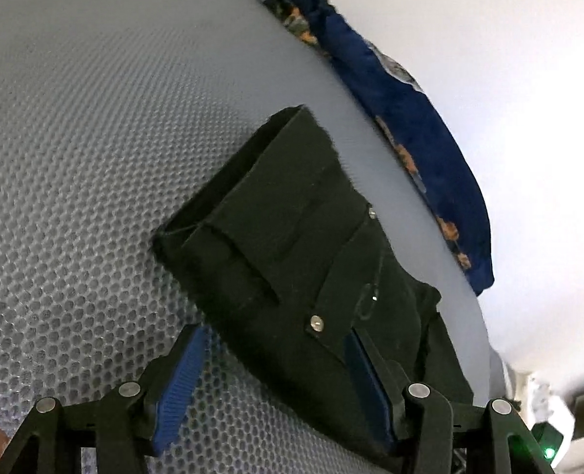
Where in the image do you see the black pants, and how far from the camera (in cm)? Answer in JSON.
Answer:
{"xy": [301, 235], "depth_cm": 17.1}

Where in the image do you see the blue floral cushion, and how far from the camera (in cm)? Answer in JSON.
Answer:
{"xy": [393, 118], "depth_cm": 47.2}

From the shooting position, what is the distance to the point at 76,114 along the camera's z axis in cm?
12.6

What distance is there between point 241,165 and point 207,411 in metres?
0.149

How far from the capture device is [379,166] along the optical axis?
0.438 m

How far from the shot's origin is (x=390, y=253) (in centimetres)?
26.4

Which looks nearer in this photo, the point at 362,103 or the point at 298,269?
the point at 298,269

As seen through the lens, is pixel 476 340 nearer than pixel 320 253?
No

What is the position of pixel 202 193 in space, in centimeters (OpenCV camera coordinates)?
(-5.1, -2.5, 16.5)

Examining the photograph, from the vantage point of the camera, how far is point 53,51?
0.394ft

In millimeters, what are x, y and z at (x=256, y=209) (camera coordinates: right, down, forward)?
(-17, -14, 145)

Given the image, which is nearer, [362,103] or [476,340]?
[362,103]

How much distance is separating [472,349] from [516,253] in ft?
1.021

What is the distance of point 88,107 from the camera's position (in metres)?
0.133

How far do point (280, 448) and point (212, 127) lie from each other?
21.7 cm

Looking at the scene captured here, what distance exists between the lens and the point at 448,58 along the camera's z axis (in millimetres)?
463

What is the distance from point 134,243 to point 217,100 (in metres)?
0.146

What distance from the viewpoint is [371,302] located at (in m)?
0.235

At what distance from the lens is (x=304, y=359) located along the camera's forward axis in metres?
0.159
